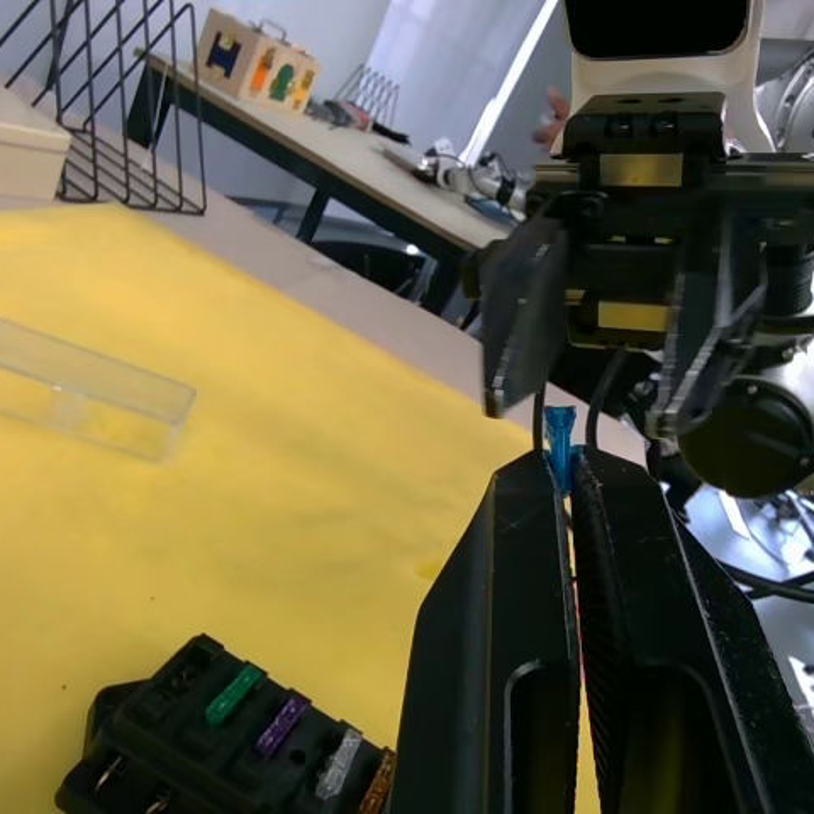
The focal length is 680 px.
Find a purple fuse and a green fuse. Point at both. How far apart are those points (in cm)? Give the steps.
Purple fuse: pixel (294, 711), depth ≈ 18.3 cm
Green fuse: pixel (226, 702), depth ≈ 17.5 cm
Gap across the image ≈ 1.6 cm
Depth gap = 18.3 − 17.5 = 0.8 cm
Straight-line distance = √(gap across the image² + depth gap²) = √(1.6² + 0.8²) = 1.8 cm
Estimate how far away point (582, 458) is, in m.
0.093
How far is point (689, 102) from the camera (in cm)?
16.1
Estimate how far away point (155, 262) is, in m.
0.464
